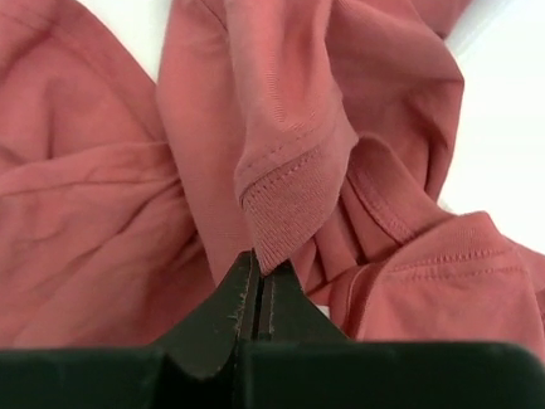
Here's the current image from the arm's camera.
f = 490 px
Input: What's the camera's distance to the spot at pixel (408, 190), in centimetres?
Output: 21
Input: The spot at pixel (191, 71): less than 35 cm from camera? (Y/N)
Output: Y
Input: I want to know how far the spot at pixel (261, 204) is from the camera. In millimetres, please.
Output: 127
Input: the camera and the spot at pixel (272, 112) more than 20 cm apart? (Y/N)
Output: N
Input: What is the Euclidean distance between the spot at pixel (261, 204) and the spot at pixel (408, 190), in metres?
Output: 0.10
